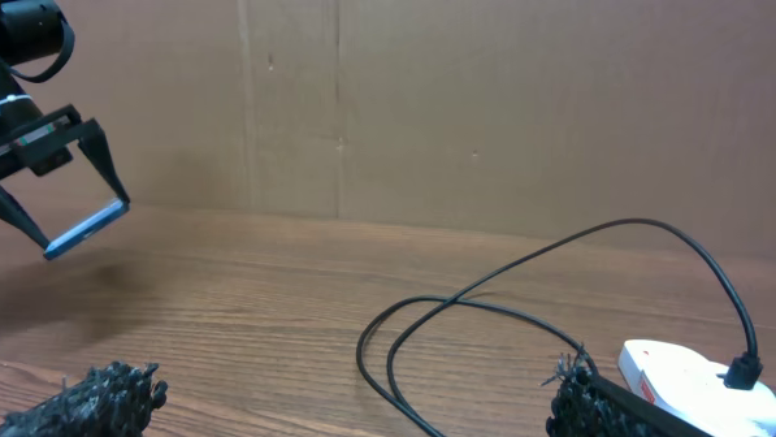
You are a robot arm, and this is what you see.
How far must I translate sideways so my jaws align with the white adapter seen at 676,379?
Should be 21.6 centimetres to the right.
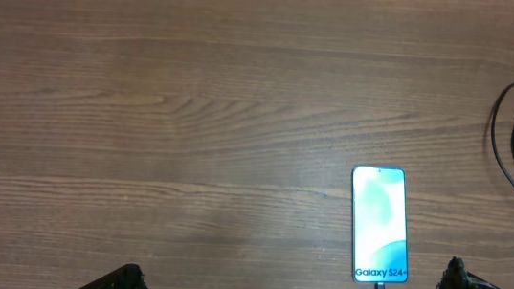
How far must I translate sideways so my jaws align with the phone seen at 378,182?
Should be 11.5 centimetres to the right.
